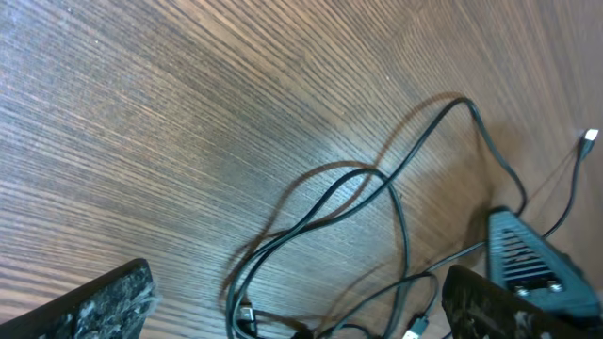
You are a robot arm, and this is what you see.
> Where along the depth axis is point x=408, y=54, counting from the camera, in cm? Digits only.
17.0
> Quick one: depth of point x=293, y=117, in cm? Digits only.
15.5
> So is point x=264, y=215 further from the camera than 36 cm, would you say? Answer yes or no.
No
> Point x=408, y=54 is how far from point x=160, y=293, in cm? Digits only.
18.9
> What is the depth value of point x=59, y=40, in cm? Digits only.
10.5
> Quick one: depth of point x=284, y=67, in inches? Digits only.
5.6
